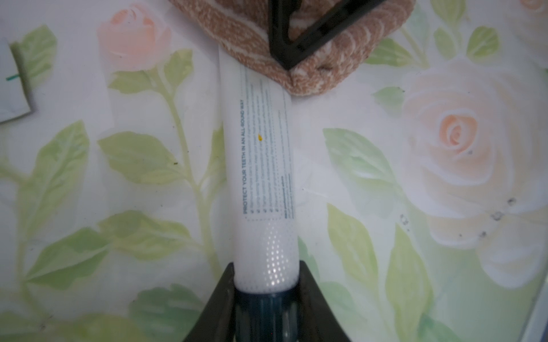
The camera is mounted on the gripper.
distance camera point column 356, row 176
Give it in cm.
11.5
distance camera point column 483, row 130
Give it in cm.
12.9
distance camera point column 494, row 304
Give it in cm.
10.6
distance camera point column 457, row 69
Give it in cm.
13.9
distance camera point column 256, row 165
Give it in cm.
9.0
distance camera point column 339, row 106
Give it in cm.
12.5
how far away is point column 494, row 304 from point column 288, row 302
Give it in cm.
12.3
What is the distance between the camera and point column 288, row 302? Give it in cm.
7.4
